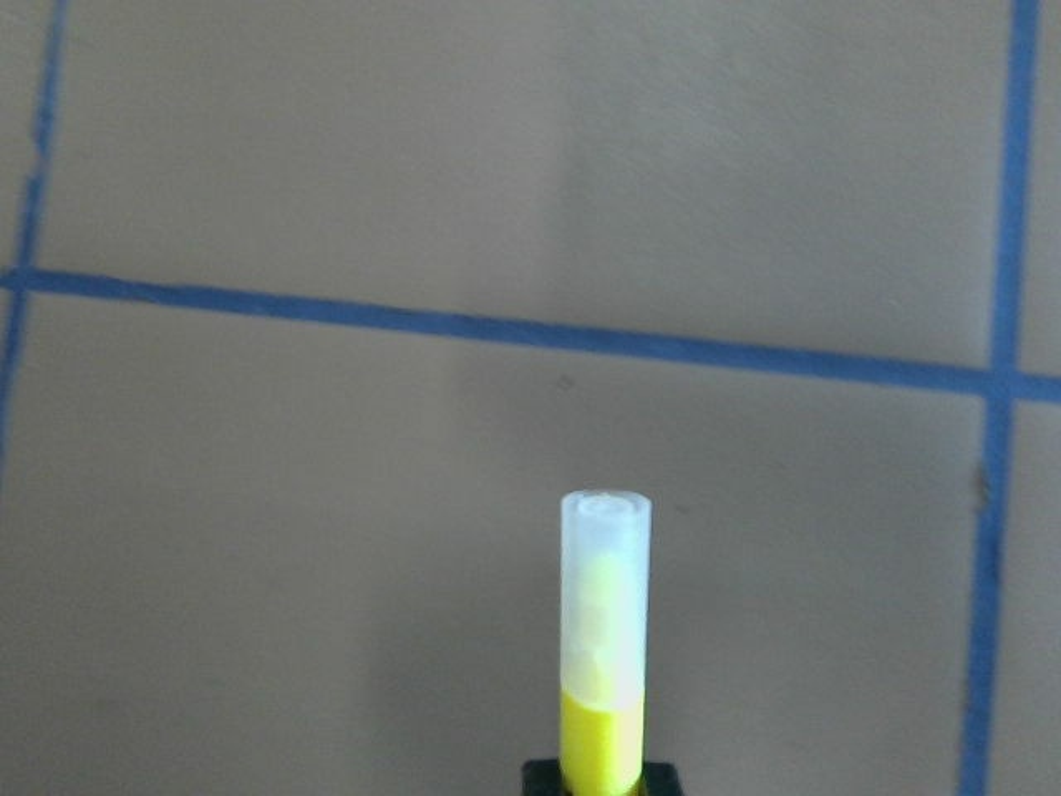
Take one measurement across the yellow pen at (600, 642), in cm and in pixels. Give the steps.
Actual size ≈ 1.5 cm
Endpoints: (560, 642), (643, 644)
Size in the image = √((643 - 560)² + (644 - 642)²) = 83 px
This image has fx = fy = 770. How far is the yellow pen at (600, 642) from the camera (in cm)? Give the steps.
Distance = focal length × actual size / size in the image = 770 × 1.5 / 83 = 13.9 cm
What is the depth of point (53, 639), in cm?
31.8
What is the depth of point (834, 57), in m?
0.296
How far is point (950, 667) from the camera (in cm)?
27.2
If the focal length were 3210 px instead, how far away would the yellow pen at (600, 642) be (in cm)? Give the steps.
Distance = focal length × actual size / size in the image = 3210 × 1.5 / 83 = 58.0 cm
